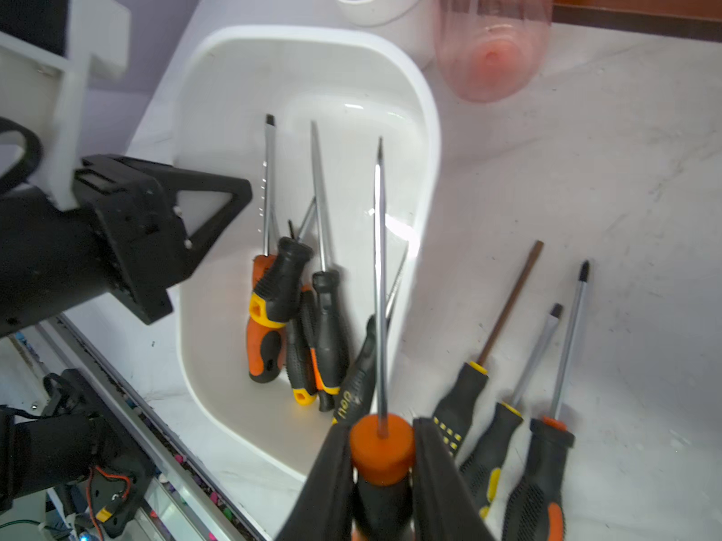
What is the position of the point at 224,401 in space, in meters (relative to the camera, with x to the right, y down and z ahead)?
(-0.104, 0.094, 0.242)

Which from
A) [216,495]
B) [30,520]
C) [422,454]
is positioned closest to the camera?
[422,454]

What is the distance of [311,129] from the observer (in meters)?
0.231

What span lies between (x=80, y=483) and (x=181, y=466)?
0.404 feet

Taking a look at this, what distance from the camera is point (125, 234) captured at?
157 millimetres

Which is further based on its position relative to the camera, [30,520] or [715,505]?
[30,520]

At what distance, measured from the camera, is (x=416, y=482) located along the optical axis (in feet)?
0.222

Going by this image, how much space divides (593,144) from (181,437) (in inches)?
17.52

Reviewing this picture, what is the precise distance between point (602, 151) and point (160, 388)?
0.464m

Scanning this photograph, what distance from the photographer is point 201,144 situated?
21.0 cm

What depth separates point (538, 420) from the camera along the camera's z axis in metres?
0.185

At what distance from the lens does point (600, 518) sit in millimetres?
174

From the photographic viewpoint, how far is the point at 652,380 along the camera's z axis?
0.579ft

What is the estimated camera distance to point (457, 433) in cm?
19.5

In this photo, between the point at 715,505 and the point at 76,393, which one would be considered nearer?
the point at 715,505

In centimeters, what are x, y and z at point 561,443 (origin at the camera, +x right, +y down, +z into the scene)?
(11.8, 9.5, 17.2)

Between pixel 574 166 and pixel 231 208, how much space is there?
0.256 m
